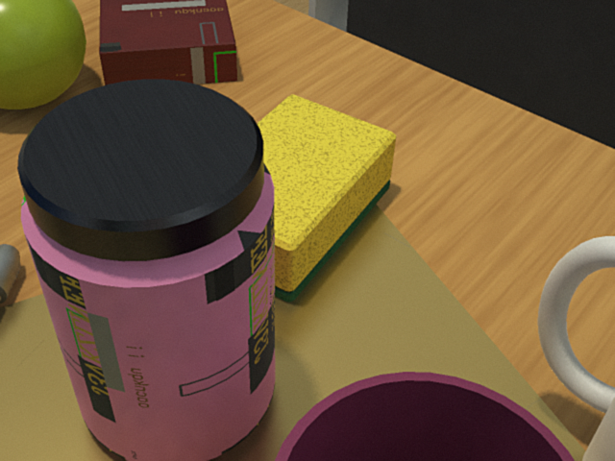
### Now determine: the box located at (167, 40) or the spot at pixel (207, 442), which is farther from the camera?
the box located at (167, 40)

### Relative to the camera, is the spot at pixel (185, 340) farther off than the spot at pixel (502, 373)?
no

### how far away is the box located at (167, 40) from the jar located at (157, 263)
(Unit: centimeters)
around 26.7 centimetres

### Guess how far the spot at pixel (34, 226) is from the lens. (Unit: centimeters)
around 22.2 centimetres

